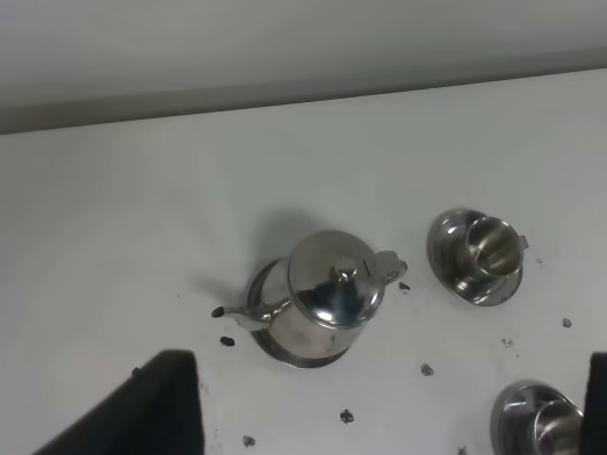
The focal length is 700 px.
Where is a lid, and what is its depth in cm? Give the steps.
Location: (337, 283)
Opposite edges: (289, 279), (382, 279)
Size in pixels = 382 - 289 = 93 px
Actual size ≈ 6.5 cm
Distance from the camera = focal length · actual size / size in pixels = 700 · 6.5 / 93 = 48.9 cm
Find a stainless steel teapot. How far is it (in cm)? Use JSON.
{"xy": [310, 303], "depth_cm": 46.9}
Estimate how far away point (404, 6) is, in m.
0.671
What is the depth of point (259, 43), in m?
0.650
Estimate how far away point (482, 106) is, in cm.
74.4
